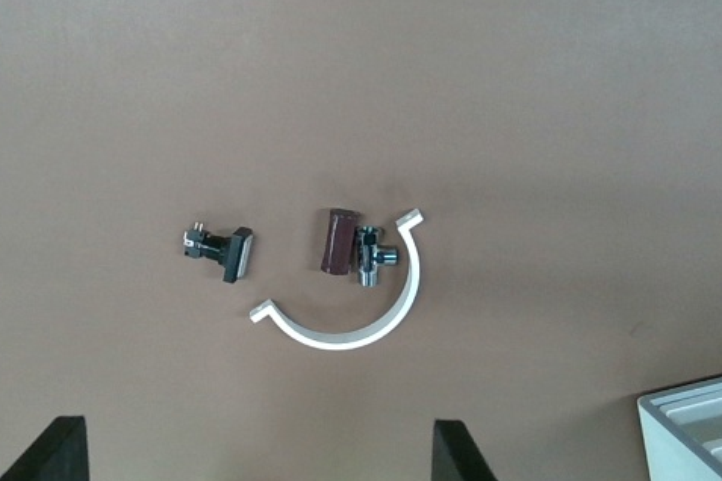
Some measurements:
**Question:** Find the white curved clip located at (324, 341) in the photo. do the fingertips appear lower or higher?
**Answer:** lower

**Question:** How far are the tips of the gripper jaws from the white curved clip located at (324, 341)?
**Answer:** 0.441 meters

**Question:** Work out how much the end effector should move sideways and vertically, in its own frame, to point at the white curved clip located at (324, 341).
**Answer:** right: 0.038 meters and down: 0.089 meters

